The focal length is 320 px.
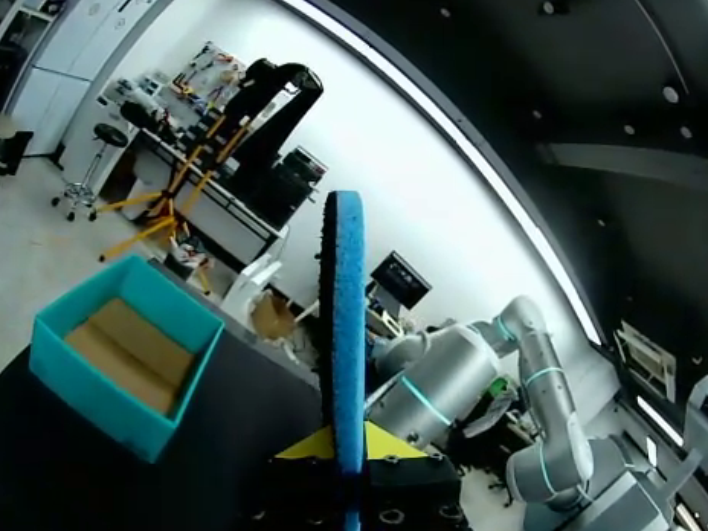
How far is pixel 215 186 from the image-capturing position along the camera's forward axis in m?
2.51

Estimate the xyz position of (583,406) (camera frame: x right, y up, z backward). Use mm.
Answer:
(3658, -2113, -3782)

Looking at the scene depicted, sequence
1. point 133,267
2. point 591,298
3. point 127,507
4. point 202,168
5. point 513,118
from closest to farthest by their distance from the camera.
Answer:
1. point 127,507
2. point 133,267
3. point 202,168
4. point 513,118
5. point 591,298

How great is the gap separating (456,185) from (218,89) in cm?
262.3

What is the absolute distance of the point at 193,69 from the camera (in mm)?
2553

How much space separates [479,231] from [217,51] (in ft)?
11.15

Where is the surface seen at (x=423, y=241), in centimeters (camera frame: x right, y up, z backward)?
(72.3, 25.4, -332.1)

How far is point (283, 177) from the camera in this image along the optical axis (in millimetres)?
2611

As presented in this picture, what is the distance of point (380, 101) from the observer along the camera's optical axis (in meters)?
2.90

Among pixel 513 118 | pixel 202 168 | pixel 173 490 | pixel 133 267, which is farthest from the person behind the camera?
pixel 513 118

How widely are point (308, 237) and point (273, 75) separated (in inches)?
65.20

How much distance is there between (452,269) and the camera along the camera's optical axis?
343.8cm

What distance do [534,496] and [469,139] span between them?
283.2 cm

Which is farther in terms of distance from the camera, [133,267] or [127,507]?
[133,267]

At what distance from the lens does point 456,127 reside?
2.62 meters

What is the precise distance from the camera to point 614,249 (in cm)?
301.6

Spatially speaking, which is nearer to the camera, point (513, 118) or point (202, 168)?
point (202, 168)

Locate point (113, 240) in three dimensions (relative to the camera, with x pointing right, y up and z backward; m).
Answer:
(-1.854, 0.251, -1.994)

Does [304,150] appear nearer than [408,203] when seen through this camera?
Yes

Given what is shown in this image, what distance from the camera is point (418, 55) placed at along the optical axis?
96.38 inches

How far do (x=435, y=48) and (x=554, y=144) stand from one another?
1.36 meters

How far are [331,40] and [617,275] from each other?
4316 millimetres

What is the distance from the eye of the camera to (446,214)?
3.27 meters
